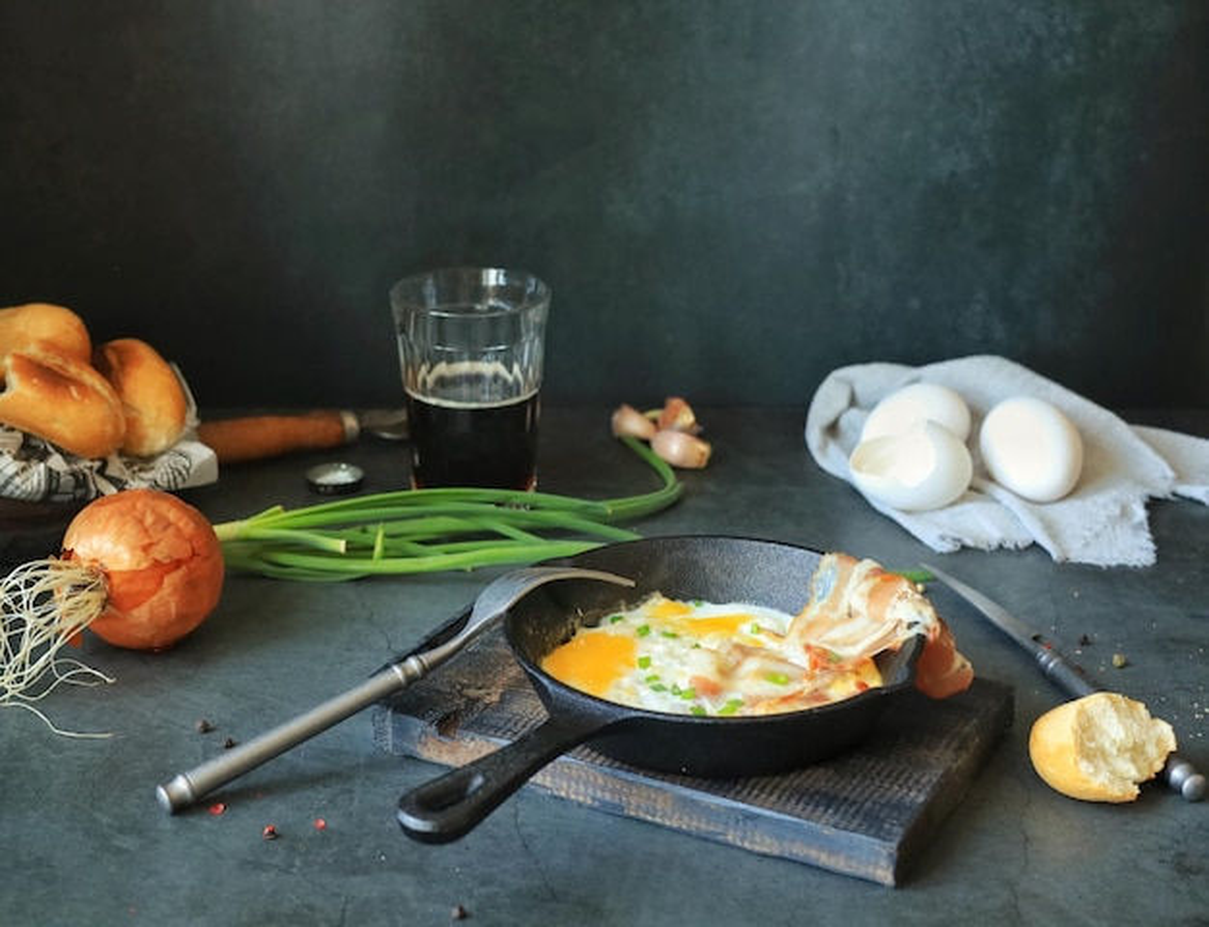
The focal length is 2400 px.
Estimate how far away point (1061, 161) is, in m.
1.367
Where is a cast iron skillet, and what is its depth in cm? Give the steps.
Pixel: (653, 727)
Opposite edges: (398, 804), (920, 638)
Size in pixels = sqrt((920 - 398)^2 + (804 - 638)^2) = 548 px
Physical size: about 20.5 cm
Distance from the camera = focal length * physical size / size in pixels = 2400 * 20.5 / 548 = 89.8 cm
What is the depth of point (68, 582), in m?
1.015
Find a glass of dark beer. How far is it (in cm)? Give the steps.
Pixel: (472, 373)
Opposite edges: (468, 267), (476, 485)
Size in pixels = sqrt((476 - 468)^2 + (485 - 267)^2) = 218 px
Physical size: about 11.1 cm
Distance from the camera = focal length * physical size / size in pixels = 2400 * 11.1 / 218 = 122.2 cm
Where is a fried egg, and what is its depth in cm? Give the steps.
Pixel: (700, 663)
Opposite edges: (553, 651), (877, 674)
Size in pixels = sqrt((877 - 553)^2 + (674 - 651)^2) = 325 px
Physical size: about 13.0 cm
Distance from the camera = focal length * physical size / size in pixels = 2400 * 13.0 / 325 = 96.0 cm
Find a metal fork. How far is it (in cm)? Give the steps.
Pixel: (367, 690)
Opposite edges: (163, 806), (615, 574)
Size in pixels = sqrt((615 - 163)^2 + (806 - 574)^2) = 508 px
Physical size: about 19.9 cm
Distance from the camera = focal length * physical size / size in pixels = 2400 * 19.9 / 508 = 94.0 cm
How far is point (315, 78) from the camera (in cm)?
132.6
